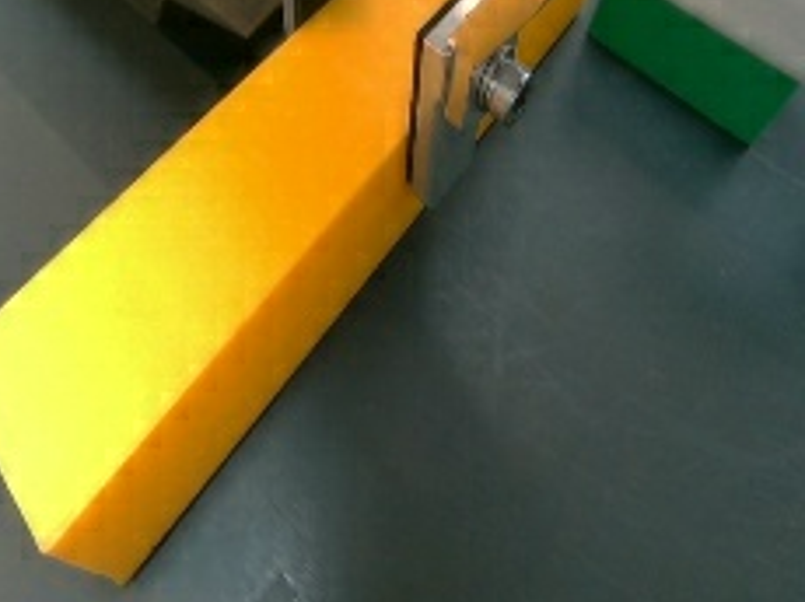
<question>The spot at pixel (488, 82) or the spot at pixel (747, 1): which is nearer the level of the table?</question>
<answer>The spot at pixel (488, 82).</answer>
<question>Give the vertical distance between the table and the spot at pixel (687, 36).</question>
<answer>0.017 metres.</answer>
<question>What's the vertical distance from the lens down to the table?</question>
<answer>0.139 metres.</answer>
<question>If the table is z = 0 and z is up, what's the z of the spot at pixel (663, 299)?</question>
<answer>0.000 metres.</answer>
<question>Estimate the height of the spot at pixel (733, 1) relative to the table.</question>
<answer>0.104 metres.</answer>
